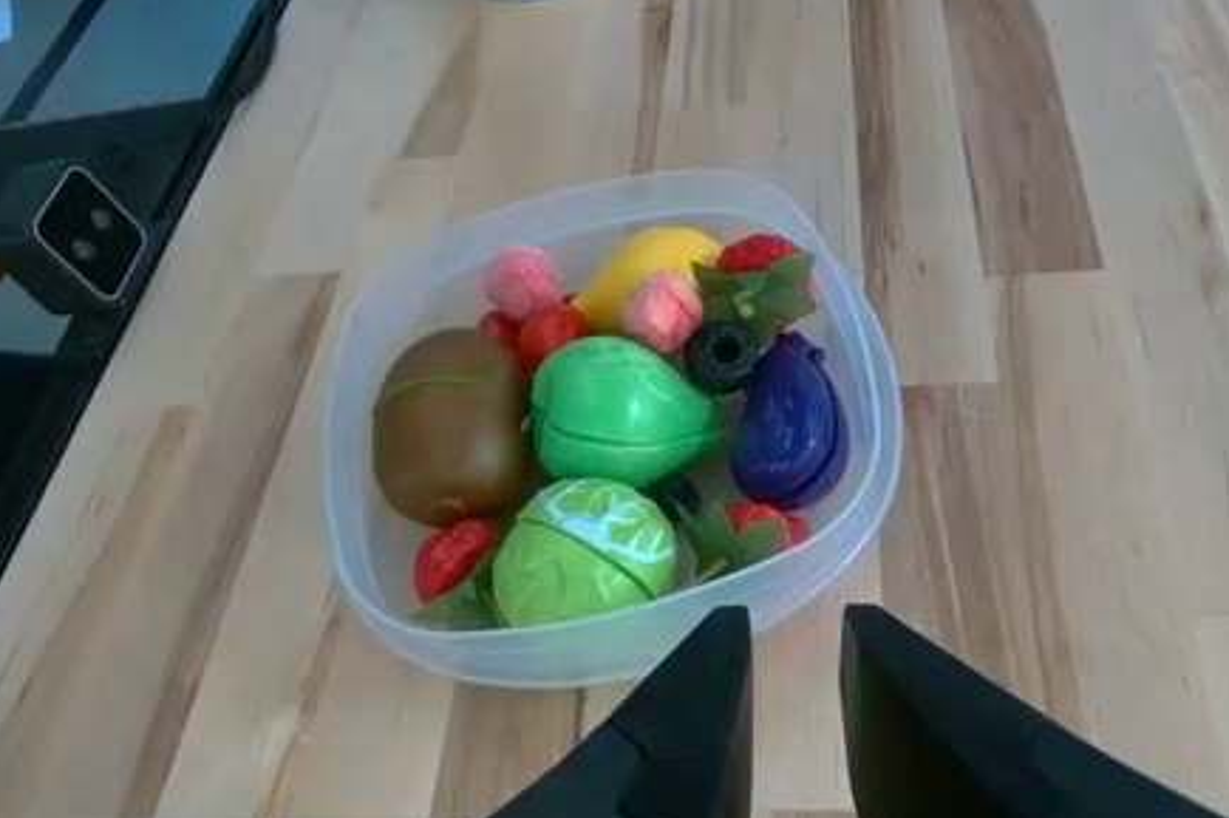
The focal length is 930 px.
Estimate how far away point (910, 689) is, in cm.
8.1
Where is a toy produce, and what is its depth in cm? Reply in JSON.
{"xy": [584, 564], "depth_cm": 25.2}
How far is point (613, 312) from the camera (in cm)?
30.0
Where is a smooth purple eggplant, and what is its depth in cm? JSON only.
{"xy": [788, 457], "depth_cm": 27.6}
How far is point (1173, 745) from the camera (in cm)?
24.8
